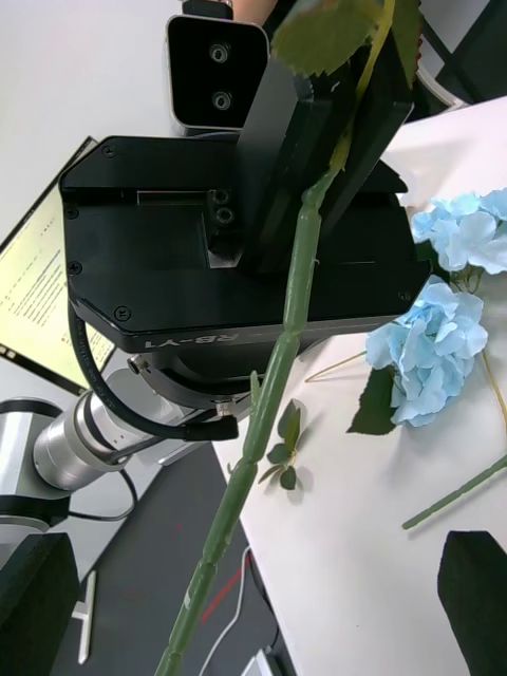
Compared with the stem located at (277, 370), point (97, 456) is farther from the lens by 25 cm.
From where the picture was taken, point (186, 332) is about 12 cm away.
The camera sees point (148, 476) at a depth of 283 cm.
Weighing point (199, 639) against point (435, 542) for camera distance, the nearer is point (435, 542).
The stem located at (277, 370) lies at a distance from point (454, 307) of about 36 cm.
A string stretched from point (435, 542) to point (97, 456) would measure 30 cm.
The distance between the lens and point (365, 606) is 38 cm.
Measured point to point, point (148, 476) and point (186, 332) are 295 cm apart.
